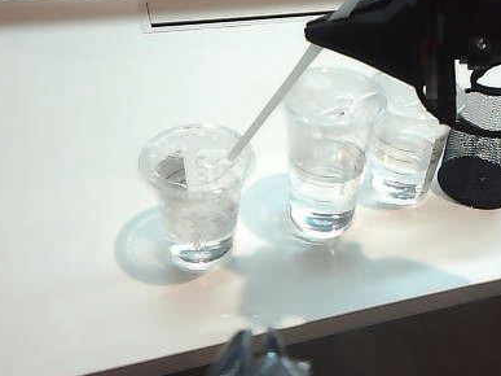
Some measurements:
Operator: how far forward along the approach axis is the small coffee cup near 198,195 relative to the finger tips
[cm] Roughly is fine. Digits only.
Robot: 31
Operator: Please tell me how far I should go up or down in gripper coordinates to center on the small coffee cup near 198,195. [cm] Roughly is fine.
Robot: down 20
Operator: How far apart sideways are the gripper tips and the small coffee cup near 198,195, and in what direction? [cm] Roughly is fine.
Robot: left 9
